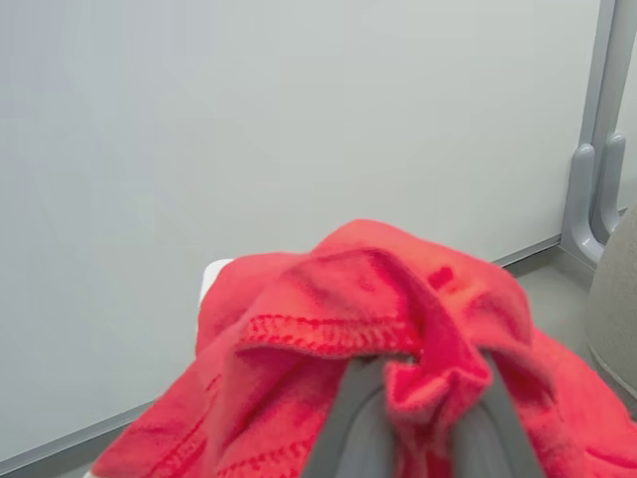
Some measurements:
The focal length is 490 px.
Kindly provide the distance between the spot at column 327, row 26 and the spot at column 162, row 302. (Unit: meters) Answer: 0.351
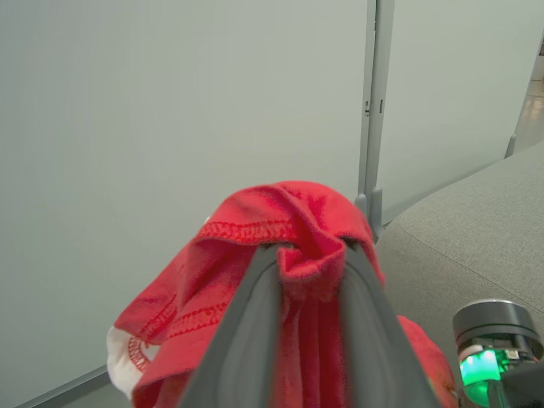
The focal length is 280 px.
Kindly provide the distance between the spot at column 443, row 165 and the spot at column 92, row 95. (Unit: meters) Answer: 1.067
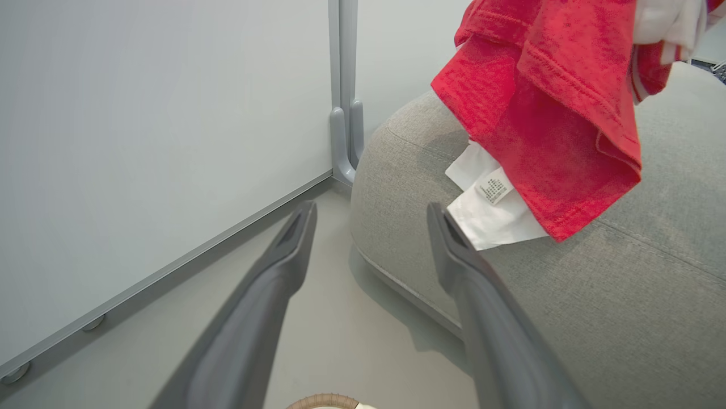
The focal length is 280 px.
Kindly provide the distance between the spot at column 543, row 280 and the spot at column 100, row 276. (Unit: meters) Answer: 0.595
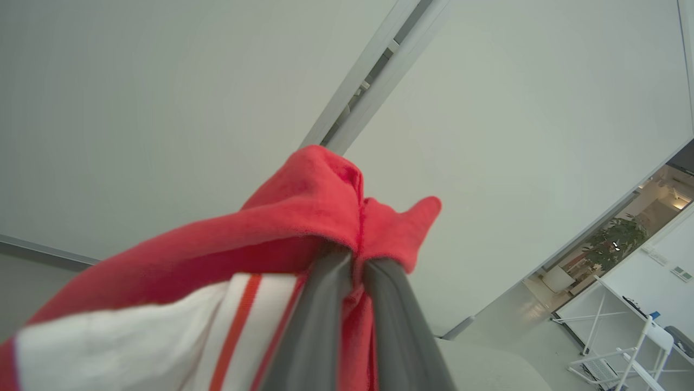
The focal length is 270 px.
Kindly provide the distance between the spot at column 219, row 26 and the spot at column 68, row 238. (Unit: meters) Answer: 0.525
